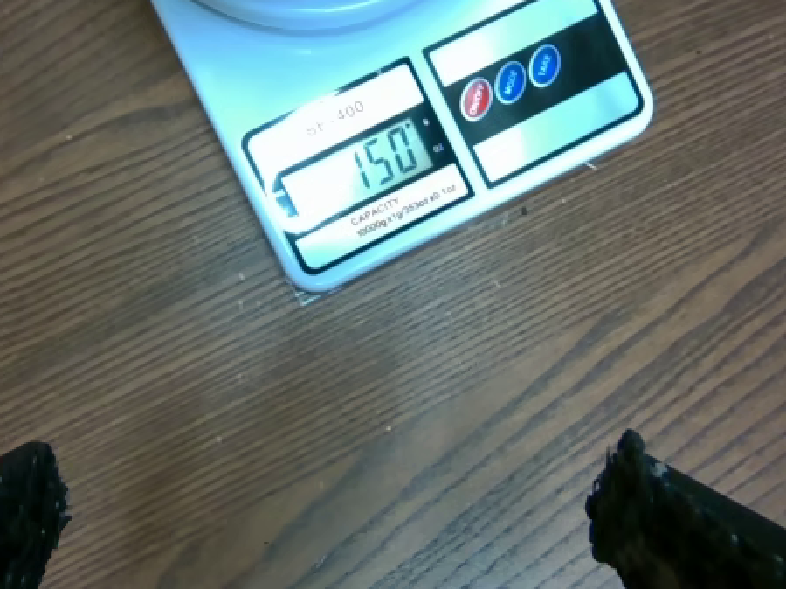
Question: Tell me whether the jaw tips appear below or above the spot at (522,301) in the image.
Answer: Below

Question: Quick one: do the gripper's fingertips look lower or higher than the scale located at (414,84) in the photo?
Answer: Lower

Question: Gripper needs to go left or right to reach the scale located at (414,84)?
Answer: Right

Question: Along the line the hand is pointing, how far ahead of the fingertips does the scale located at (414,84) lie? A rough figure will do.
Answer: 0.14 metres

